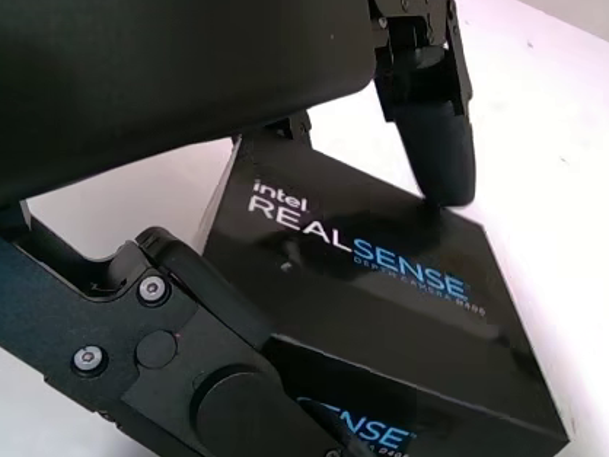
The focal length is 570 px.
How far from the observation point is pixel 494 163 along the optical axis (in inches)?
15.86

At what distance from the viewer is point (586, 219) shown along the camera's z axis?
1.304 ft

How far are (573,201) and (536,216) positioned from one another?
0.042m

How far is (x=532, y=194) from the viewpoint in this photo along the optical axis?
0.397 meters

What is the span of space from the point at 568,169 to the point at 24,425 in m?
0.387

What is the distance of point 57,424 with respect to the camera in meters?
0.229

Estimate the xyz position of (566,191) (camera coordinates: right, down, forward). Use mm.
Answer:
(191, -27, 409)

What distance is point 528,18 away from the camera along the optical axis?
0.537 metres

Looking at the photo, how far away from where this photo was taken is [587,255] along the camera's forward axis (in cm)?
37.7

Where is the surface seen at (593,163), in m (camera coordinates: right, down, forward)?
(0.227, -0.051, 0.437)

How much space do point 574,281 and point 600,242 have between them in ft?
0.160

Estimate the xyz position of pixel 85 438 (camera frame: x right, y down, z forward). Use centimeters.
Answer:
(-8.6, 8.2, 22.9)

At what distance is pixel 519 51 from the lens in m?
0.497

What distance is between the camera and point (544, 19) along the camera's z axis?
1.788 ft

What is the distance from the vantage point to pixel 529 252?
36.3 cm
